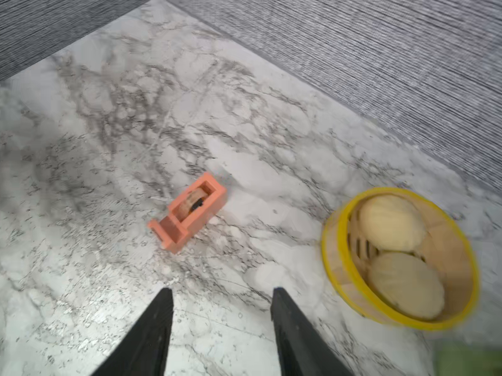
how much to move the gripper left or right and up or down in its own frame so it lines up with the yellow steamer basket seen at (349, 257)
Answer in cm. right 15.9 / down 11.3
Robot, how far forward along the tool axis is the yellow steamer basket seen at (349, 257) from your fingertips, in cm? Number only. 14.0
